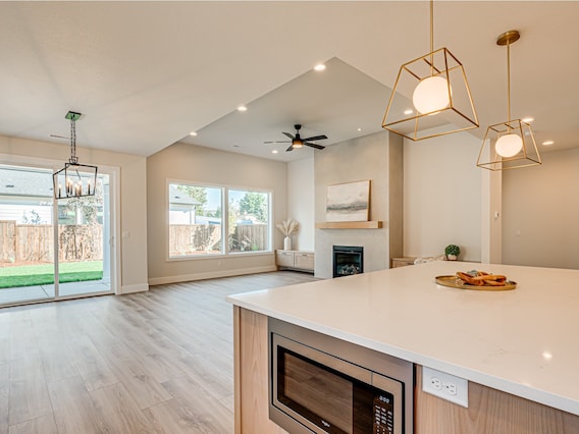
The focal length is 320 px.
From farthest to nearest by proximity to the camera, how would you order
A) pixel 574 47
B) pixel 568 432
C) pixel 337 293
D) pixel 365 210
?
pixel 365 210
pixel 574 47
pixel 337 293
pixel 568 432

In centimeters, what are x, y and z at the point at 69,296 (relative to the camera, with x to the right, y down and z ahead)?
(-377, 137, 534)

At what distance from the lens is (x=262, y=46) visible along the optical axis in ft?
8.24

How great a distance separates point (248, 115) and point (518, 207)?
6177 mm

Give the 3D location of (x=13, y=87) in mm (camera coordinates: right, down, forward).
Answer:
(-2774, -1306, 3107)

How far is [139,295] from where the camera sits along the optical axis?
5.64 meters

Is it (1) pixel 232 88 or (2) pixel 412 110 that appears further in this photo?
(2) pixel 412 110

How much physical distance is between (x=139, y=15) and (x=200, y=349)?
290 centimetres

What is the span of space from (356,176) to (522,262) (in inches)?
160

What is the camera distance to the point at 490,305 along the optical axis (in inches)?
55.7

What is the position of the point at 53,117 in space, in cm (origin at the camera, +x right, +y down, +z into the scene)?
(-304, -128, 400)

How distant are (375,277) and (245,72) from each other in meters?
2.15

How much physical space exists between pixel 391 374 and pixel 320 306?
0.46m

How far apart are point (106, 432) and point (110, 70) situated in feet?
9.34

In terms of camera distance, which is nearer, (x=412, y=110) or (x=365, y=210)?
(x=412, y=110)

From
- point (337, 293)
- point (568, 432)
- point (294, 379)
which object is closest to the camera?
point (568, 432)

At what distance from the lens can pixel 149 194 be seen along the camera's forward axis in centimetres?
658

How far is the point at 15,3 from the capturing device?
197 cm

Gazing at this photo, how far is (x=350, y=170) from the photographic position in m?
6.92

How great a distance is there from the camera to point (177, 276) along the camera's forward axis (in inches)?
274

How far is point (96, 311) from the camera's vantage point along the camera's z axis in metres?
4.60

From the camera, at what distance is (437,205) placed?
6212 mm
